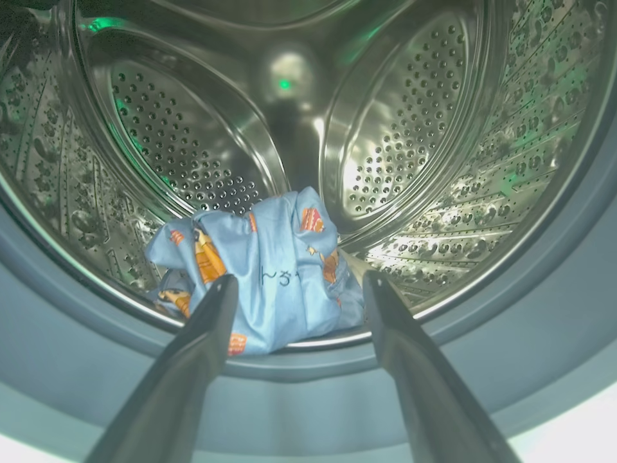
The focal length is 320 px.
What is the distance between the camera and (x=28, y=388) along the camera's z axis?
0.369 ft

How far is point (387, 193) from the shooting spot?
0.446 meters

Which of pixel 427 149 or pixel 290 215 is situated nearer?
pixel 290 215

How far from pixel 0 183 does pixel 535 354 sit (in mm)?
254

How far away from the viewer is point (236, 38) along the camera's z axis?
0.332m

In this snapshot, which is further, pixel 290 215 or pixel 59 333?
pixel 290 215

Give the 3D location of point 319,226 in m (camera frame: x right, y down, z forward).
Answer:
(0.008, -0.003, 0.214)

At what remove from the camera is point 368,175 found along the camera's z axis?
43.5 cm

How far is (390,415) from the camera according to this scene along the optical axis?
0.510 feet

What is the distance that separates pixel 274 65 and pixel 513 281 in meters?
0.325

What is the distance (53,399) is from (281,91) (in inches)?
13.85

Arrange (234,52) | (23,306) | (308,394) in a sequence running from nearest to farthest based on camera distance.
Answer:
(23,306) < (308,394) < (234,52)

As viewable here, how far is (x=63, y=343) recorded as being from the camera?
0.443ft

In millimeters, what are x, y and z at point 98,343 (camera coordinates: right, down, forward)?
(-102, 54, 149)

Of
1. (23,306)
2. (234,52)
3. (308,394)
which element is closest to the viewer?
(23,306)

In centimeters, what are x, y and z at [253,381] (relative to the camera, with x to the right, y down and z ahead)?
(-3.1, 8.5, 17.7)

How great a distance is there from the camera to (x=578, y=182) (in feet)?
0.490

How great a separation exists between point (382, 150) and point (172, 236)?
1.005 ft

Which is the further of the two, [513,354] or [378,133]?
[378,133]

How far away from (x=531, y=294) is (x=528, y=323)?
0.051ft

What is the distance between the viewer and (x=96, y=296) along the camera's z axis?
0.540 feet

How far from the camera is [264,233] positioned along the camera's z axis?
20.0 centimetres

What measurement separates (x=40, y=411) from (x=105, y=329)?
0.047 m
